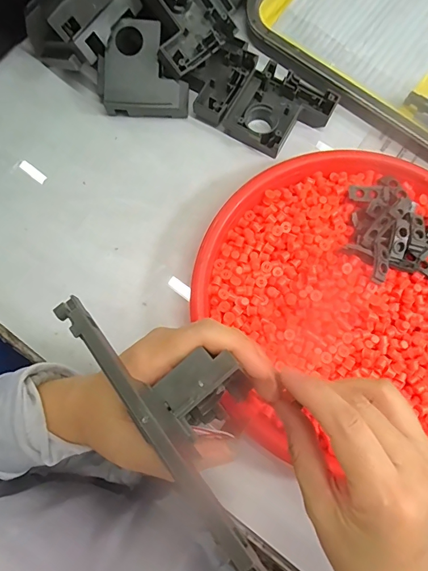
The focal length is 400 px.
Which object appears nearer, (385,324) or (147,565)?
(147,565)

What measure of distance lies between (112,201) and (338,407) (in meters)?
0.265

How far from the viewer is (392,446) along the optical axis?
0.178 meters

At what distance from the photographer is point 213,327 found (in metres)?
0.197

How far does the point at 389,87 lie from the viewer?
15.09 inches

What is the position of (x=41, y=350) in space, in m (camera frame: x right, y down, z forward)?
(-0.144, 0.054, 0.329)

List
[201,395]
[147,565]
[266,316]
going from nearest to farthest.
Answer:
1. [201,395]
2. [147,565]
3. [266,316]

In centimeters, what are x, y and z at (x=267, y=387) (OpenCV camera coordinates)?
(2.9, 5.6, 21.7)

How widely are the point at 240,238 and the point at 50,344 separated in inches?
7.11

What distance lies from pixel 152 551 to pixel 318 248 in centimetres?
24.2

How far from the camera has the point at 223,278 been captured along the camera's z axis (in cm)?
31.6

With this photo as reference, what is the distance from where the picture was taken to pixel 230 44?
14.55 inches

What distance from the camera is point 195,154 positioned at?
0.370 meters

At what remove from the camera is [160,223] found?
1.162 feet

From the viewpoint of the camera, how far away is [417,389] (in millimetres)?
305

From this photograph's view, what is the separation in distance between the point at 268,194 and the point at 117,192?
0.136 m

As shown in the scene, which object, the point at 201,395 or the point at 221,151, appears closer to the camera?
the point at 201,395

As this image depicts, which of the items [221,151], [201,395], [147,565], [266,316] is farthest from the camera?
[221,151]

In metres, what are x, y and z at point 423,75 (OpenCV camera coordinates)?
(0.204, -0.205, 0.387)

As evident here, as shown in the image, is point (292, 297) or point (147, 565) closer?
point (147, 565)

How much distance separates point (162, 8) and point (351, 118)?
0.195 metres

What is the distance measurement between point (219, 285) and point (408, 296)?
155 millimetres

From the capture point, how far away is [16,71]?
0.381m
